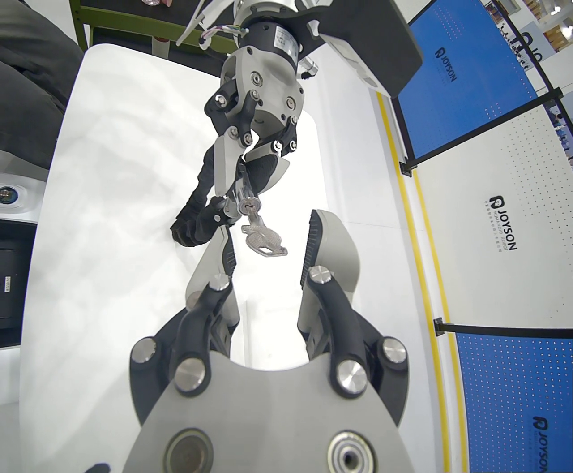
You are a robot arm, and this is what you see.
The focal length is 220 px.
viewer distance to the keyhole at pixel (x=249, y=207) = 165 mm
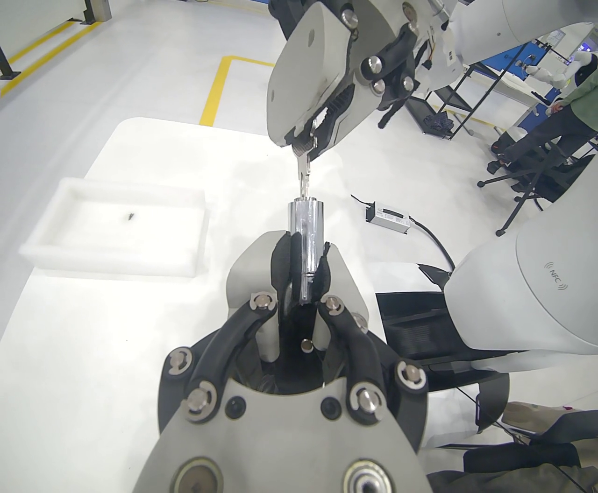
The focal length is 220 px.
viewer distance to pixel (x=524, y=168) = 2035 mm
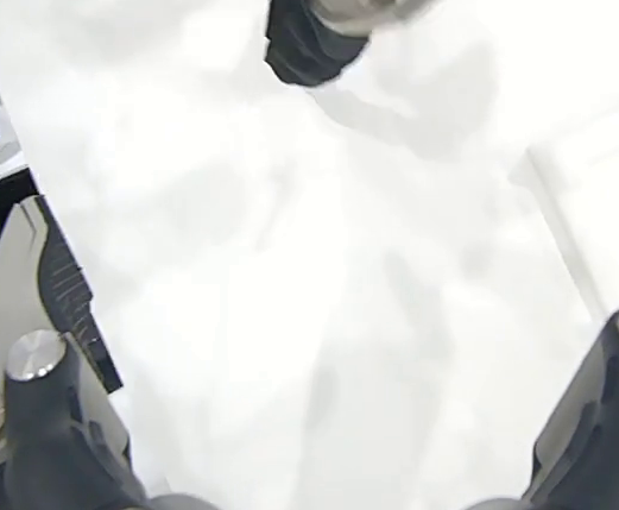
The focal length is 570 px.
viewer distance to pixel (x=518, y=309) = 412 mm
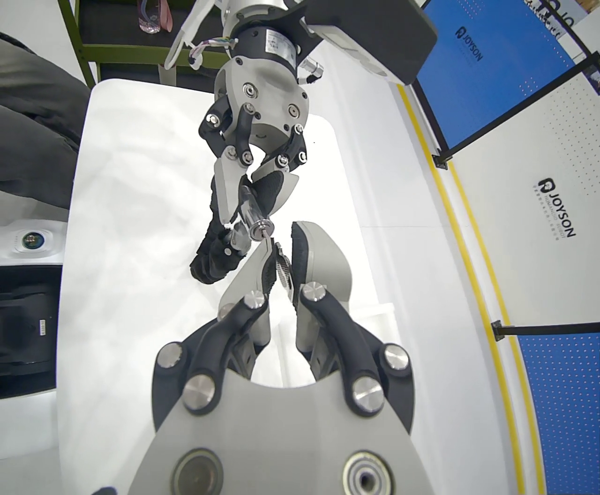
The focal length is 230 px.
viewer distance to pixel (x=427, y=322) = 1378 mm
